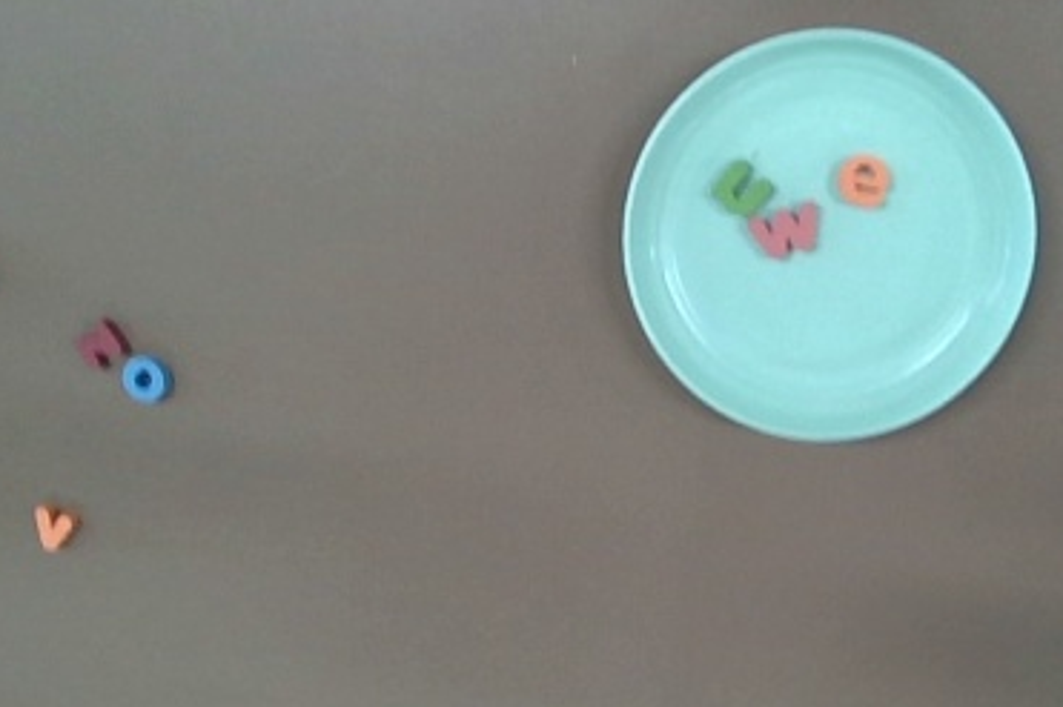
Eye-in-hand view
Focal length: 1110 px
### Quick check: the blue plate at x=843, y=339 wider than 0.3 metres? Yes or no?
no

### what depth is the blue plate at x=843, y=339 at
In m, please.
approximately 0.568 metres

